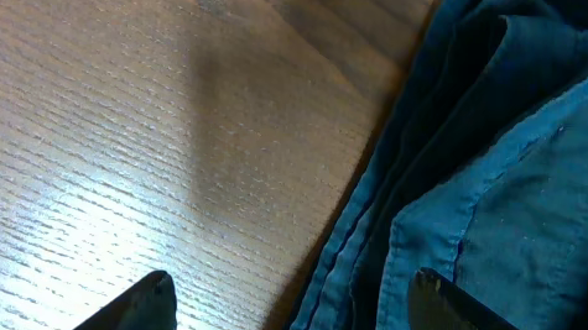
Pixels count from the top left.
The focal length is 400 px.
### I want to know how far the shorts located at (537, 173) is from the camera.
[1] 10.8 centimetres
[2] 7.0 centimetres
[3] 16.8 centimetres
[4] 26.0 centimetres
3

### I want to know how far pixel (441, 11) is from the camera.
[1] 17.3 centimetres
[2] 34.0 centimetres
1

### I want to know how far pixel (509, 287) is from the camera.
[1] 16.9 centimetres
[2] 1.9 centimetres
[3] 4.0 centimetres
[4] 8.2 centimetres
1

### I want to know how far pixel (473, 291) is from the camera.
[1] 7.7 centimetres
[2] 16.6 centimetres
2

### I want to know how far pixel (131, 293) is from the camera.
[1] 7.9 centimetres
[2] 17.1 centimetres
1

